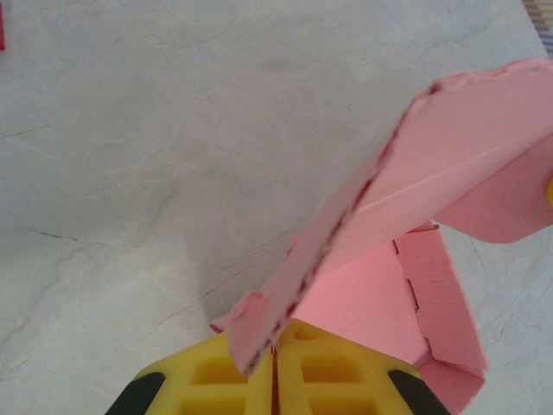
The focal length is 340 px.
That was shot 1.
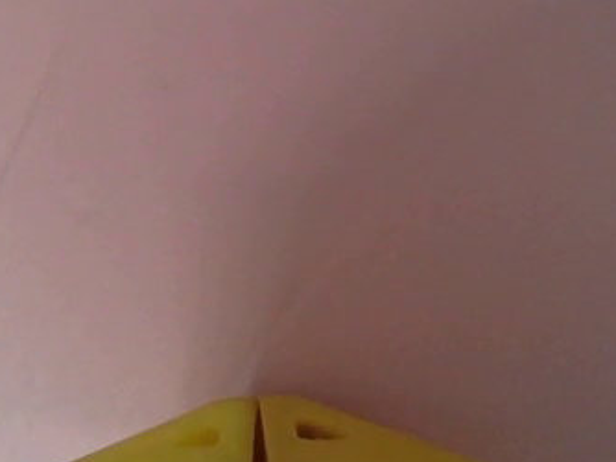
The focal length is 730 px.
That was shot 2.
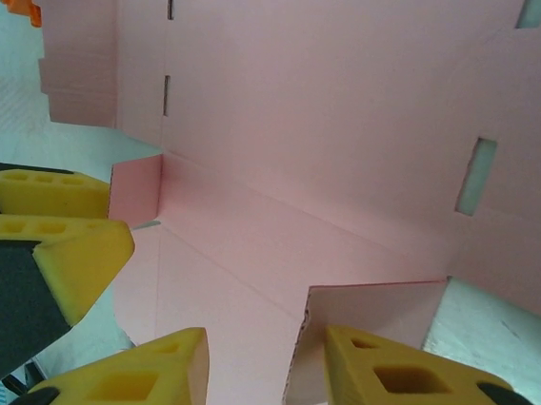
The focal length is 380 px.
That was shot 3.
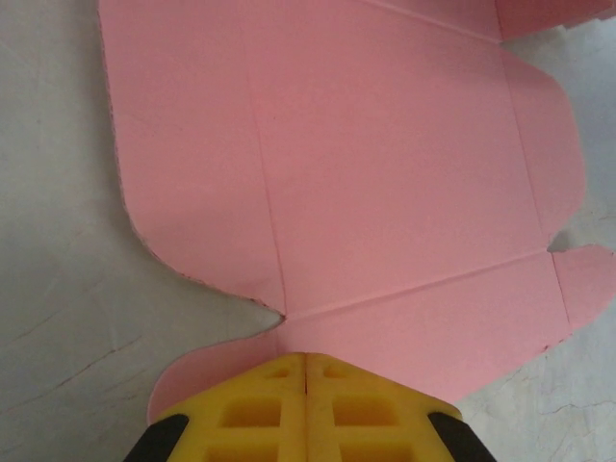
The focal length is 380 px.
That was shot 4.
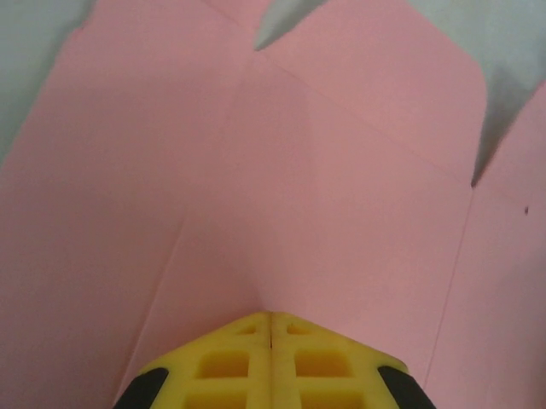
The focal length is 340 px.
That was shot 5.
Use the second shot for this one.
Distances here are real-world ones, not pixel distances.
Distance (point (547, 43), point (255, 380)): 5 centimetres
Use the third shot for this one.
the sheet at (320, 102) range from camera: 13 centimetres
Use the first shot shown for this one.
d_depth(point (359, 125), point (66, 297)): 11 centimetres
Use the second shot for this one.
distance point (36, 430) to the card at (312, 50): 7 centimetres
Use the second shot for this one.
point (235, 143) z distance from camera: 8 centimetres
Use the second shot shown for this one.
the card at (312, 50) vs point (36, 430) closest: the card at (312, 50)
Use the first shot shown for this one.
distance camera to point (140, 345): 18 centimetres
